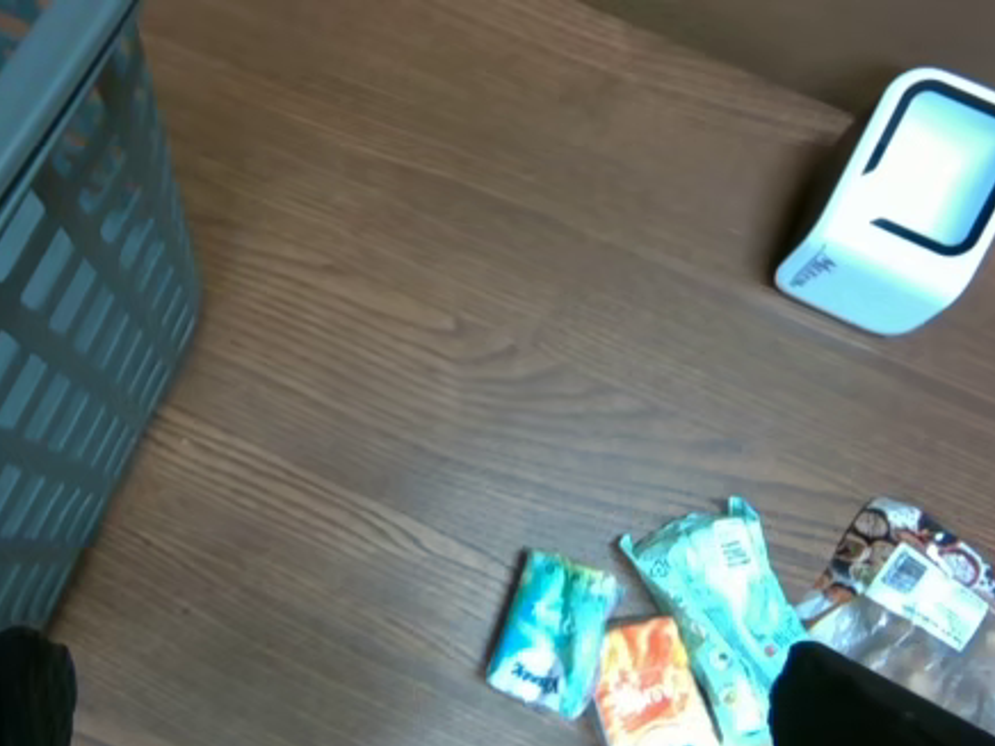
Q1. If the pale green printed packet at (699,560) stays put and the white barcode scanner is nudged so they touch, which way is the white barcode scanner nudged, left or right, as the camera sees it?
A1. Left.

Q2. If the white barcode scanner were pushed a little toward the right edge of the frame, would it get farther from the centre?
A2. Yes.

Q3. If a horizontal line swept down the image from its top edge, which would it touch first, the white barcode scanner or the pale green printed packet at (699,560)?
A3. The white barcode scanner.

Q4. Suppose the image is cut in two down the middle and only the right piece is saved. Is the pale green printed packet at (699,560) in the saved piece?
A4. Yes.

